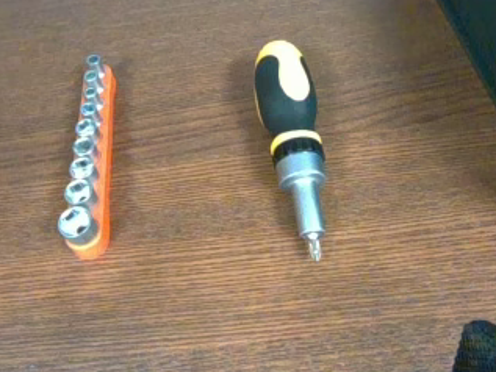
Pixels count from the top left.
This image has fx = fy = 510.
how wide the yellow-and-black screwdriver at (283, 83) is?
2.3 centimetres
